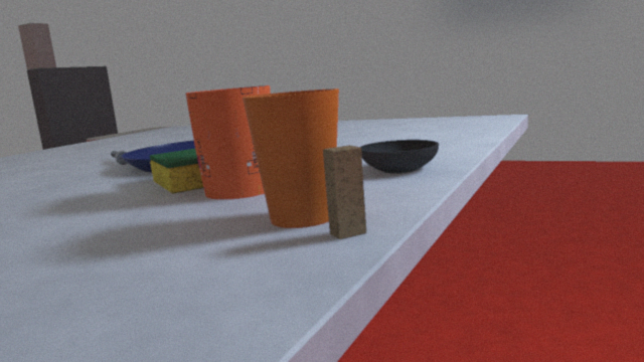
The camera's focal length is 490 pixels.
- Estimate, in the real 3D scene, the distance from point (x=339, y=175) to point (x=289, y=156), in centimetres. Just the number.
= 5
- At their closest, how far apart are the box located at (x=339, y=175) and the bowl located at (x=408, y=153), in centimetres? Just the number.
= 17
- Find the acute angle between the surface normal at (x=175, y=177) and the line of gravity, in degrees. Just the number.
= 90
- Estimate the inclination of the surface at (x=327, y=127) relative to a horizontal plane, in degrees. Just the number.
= 84
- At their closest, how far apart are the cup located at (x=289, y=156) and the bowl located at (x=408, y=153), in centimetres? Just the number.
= 12
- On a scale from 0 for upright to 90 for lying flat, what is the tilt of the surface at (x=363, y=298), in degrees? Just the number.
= 0
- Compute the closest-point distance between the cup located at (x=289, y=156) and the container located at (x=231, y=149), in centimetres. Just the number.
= 6
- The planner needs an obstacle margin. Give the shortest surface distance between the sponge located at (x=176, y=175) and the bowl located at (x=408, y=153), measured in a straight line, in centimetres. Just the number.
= 16
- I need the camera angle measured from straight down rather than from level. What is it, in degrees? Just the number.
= 78
